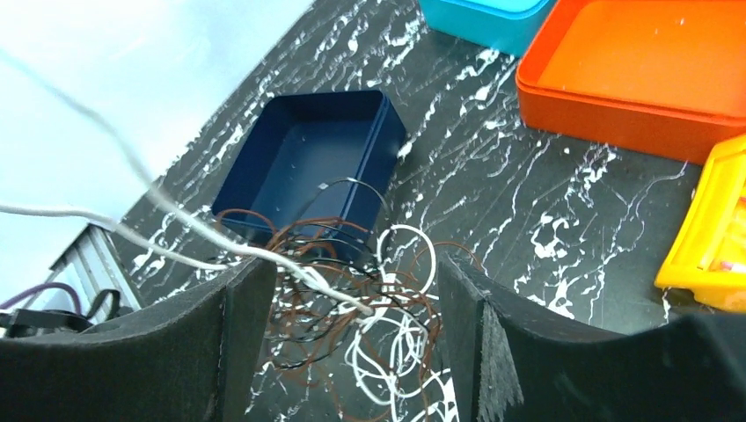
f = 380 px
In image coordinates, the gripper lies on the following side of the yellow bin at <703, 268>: left.
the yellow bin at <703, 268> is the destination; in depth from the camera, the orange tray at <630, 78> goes closer
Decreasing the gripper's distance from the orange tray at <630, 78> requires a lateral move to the right.
